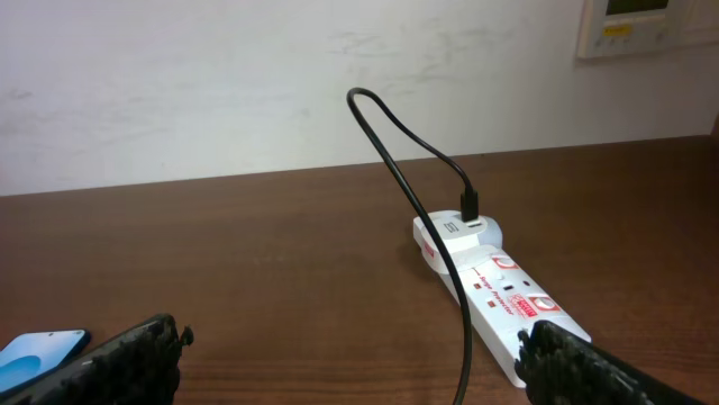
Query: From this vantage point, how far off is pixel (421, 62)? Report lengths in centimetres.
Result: ~54.6 cm
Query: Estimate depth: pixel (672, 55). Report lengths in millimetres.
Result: ~536 mm
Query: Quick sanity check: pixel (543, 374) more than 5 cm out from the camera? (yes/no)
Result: Yes
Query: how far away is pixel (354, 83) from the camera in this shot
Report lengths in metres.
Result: ~0.562 m
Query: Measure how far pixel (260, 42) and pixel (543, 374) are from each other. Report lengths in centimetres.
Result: ~55.8 cm
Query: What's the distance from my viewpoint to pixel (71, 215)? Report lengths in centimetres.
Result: ~57.0 cm
